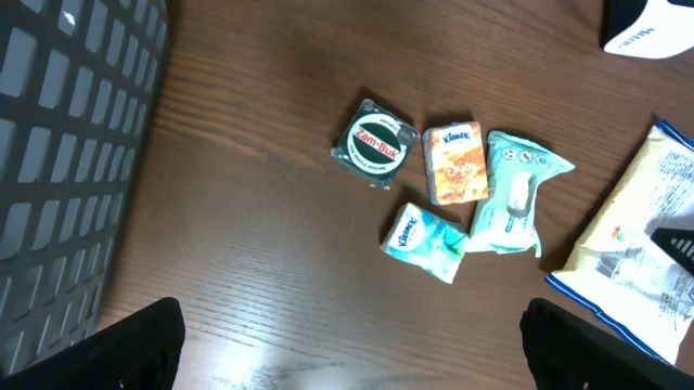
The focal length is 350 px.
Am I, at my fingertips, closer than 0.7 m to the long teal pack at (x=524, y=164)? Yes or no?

Yes

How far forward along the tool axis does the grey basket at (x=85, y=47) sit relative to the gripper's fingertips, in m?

0.124 m

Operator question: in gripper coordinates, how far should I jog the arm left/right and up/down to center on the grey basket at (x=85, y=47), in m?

Left by 0.136 m, then up by 0.062 m

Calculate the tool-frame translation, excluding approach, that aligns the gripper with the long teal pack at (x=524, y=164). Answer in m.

Right by 0.167 m, then down by 0.048 m

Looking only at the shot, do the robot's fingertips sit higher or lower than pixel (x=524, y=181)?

Lower

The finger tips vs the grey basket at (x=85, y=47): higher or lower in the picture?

Lower

